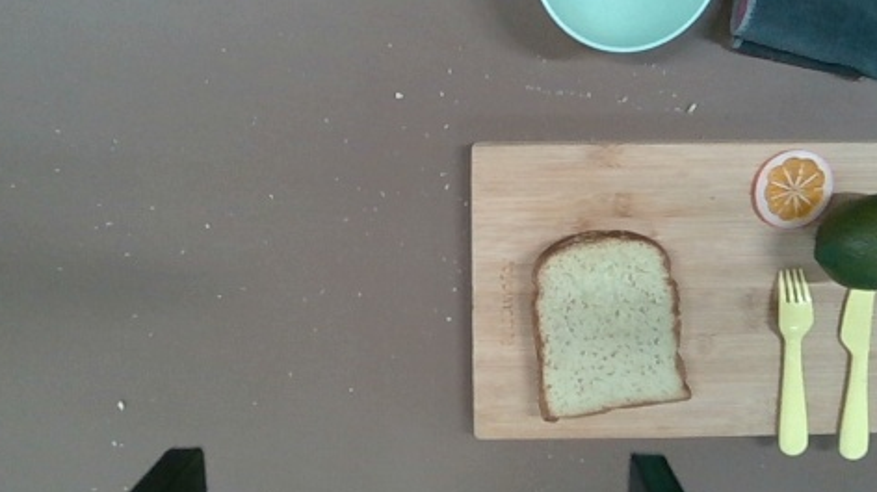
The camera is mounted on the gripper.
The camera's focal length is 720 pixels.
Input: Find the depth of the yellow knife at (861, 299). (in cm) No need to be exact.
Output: 54
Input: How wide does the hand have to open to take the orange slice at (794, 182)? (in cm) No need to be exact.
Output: 6
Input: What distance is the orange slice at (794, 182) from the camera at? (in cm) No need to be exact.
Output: 52
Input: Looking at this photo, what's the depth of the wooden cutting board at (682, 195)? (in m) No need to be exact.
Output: 0.52
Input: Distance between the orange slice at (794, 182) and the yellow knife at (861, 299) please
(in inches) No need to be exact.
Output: 4
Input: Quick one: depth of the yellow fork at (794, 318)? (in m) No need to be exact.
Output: 0.54
